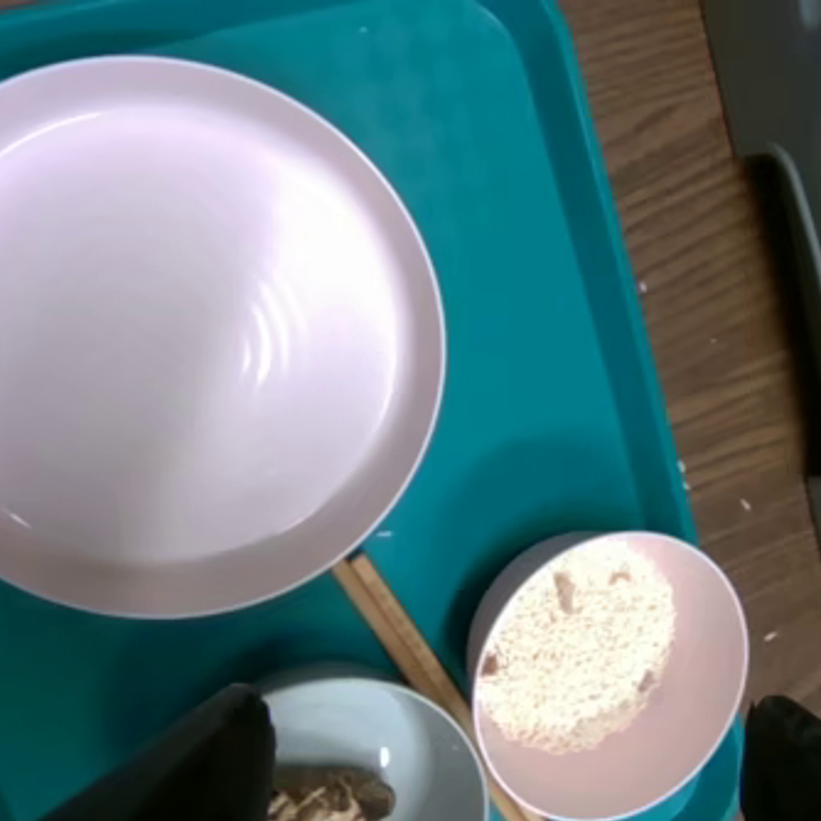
distance from fingertips to the pink bowl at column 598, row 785?
[A] 38 cm
[B] 53 cm
[C] 27 cm
[D] 75 cm
[C] 27 cm
camera to the teal tray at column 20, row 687 distance pls
[A] 62 cm
[B] 29 cm
[B] 29 cm
How far apart sideways are the gripper tips and the teal tray, and in what direction?
[A] 18 cm left
[B] 18 cm right
[A] 18 cm left
